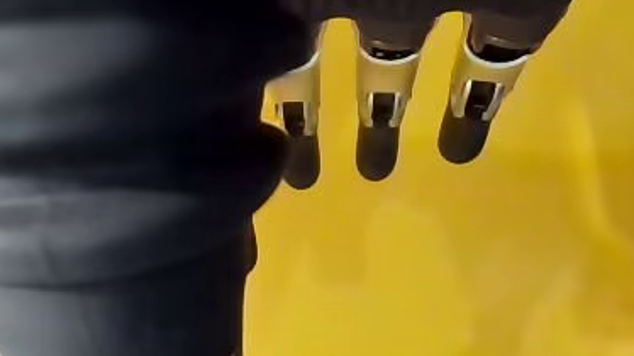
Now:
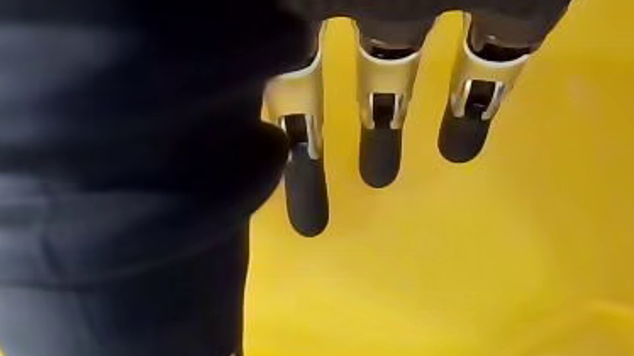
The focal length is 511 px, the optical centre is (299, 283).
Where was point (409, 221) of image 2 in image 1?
out of view
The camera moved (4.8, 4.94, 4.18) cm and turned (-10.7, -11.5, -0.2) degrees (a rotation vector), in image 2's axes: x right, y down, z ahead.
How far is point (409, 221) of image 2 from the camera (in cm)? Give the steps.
Match in image 1: out of view, so can't triangulate
Depth ≈ 19.6 cm
